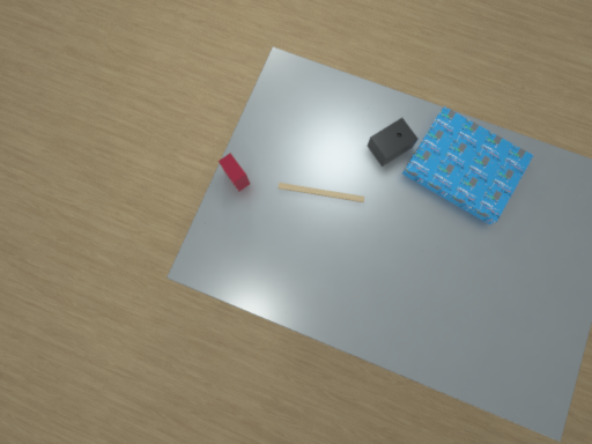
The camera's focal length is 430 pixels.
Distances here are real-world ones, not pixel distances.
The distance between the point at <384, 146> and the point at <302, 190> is 23 centimeters.
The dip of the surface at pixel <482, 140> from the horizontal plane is 0°.
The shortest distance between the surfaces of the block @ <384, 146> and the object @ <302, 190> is 9 centimeters.
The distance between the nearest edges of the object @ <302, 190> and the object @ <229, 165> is 7 centimeters.
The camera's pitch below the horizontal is 78°.
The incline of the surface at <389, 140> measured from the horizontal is 0°.
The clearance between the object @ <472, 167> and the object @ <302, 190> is 12 centimeters.
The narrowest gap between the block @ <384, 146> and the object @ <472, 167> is 1 centimeter.
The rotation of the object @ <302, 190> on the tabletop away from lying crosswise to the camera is 10°.
